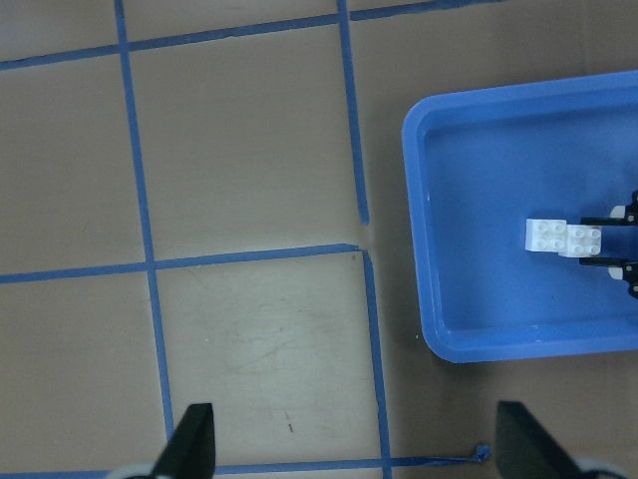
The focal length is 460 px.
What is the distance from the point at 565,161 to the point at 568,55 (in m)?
0.11

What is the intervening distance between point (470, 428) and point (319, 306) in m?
0.21

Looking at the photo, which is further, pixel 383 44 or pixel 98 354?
pixel 98 354

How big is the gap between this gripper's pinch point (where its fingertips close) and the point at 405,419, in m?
0.38

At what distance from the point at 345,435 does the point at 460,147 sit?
0.34 meters

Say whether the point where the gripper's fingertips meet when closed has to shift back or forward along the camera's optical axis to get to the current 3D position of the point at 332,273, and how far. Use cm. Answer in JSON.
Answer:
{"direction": "forward", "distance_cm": 34.1}

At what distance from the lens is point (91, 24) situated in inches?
20.08

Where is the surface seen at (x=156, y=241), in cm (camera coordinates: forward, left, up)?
(51.8, 18.8, -0.4)

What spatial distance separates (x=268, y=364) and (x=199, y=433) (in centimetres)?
39.7

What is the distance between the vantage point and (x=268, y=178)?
502 millimetres

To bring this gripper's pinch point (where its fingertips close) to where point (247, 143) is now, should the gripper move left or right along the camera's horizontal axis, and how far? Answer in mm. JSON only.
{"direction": "left", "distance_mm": 94}

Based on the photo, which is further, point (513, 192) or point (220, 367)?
point (220, 367)

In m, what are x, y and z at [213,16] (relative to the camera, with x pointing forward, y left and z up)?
(0.497, 0.118, 0.240)

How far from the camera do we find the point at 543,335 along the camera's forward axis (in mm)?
472

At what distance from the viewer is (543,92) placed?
441mm

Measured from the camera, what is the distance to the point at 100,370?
0.53 metres

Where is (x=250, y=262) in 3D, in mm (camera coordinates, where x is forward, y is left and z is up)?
(509, 80, -27)

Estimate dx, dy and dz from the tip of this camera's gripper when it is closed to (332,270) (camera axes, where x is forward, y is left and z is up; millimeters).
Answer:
(341, 2, 23)

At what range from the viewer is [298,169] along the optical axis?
1.636 ft

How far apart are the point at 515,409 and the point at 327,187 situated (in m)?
0.38

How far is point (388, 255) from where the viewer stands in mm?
495

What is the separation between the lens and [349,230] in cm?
49.7

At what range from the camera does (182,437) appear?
0.12 meters

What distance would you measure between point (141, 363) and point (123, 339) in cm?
3.4

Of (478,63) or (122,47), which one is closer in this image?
(478,63)
